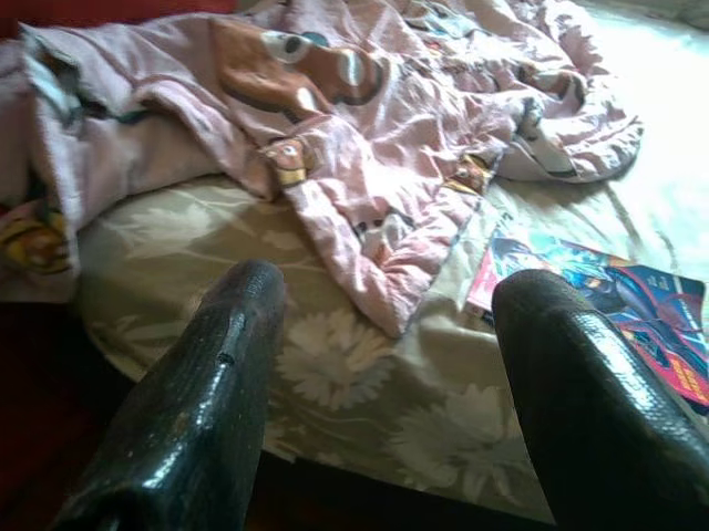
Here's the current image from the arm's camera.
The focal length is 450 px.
the spot at (571,152) depth (from camera) (m):
0.599
more distant: the spot at (368,343) or the spot at (478,28):
spot at (478,28)
viewer distance to the spot at (429,321) (m):
0.413
camera-to-spot at (41,166) distance (m):
0.394
